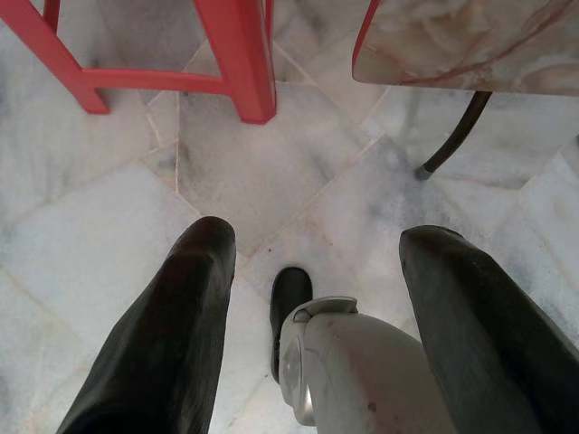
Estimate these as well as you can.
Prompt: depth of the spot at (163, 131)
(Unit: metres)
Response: Roughly 0.639 m

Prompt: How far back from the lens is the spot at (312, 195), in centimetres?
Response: Roughly 64.6 cm

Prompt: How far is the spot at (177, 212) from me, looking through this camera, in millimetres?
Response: Roughly 631 mm

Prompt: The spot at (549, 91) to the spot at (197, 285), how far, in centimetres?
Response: Roughly 45.3 cm

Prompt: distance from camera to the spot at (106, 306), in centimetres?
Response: Roughly 61.7 cm

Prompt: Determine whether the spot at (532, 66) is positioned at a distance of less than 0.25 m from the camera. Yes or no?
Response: No

